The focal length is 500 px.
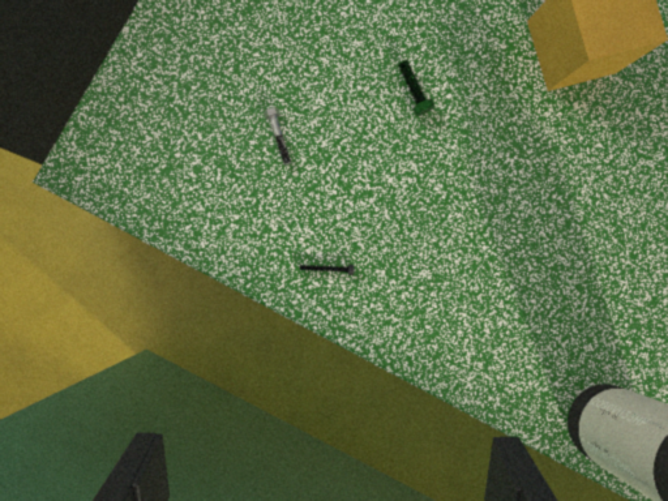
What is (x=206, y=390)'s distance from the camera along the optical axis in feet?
3.037

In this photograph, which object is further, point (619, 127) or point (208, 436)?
point (208, 436)

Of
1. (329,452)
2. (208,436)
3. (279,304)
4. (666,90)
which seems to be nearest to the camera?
(279,304)

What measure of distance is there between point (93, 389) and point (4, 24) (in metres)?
0.459

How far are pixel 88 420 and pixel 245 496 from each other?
210 mm

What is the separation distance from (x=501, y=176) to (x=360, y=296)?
0.431ft

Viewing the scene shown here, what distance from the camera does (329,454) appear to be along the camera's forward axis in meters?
0.935

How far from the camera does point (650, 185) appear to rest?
1.190 feet

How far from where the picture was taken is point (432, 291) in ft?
1.149

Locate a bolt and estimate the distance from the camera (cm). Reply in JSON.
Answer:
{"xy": [330, 268], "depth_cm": 34.1}

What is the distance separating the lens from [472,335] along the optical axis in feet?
1.150

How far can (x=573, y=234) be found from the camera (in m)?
0.358

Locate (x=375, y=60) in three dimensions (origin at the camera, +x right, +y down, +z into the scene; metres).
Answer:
(0.029, -0.134, 0.355)

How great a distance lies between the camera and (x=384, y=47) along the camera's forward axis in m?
0.356

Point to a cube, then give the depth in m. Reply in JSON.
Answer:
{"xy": [592, 37], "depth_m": 0.309}

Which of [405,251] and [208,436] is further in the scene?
[208,436]

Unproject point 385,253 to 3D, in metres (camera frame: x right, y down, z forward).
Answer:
(0.036, 0.002, 0.349)

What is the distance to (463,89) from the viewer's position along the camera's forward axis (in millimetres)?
358

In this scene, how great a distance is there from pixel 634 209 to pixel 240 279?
284 mm
